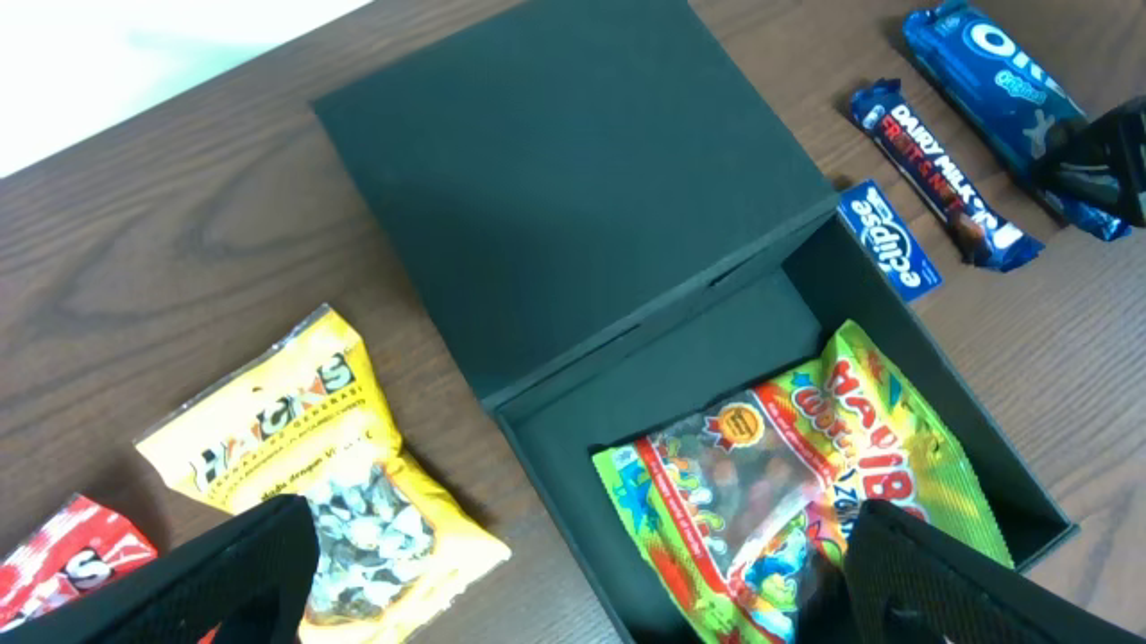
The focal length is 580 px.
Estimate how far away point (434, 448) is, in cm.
32.5
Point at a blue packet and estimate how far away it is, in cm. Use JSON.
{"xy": [1005, 92], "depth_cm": 36.5}
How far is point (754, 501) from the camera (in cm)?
29.2
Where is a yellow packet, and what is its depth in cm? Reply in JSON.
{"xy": [283, 432], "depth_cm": 27.8}
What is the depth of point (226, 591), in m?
0.07
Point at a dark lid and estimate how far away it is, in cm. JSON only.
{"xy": [575, 160], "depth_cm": 28.3}
